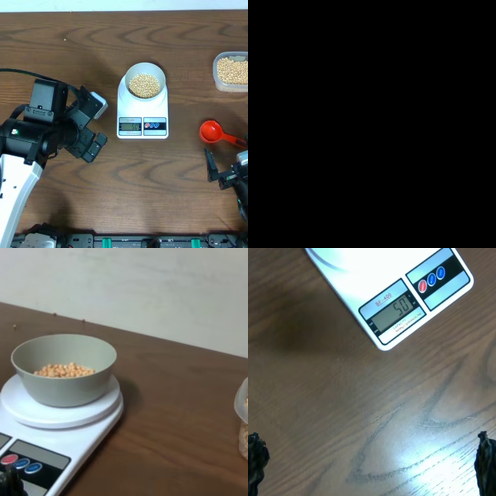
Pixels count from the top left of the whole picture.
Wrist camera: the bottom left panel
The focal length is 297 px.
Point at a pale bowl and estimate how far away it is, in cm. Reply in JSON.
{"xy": [65, 387], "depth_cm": 30.8}
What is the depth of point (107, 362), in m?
0.38
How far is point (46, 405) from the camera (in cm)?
33.1
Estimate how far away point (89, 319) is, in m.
0.68
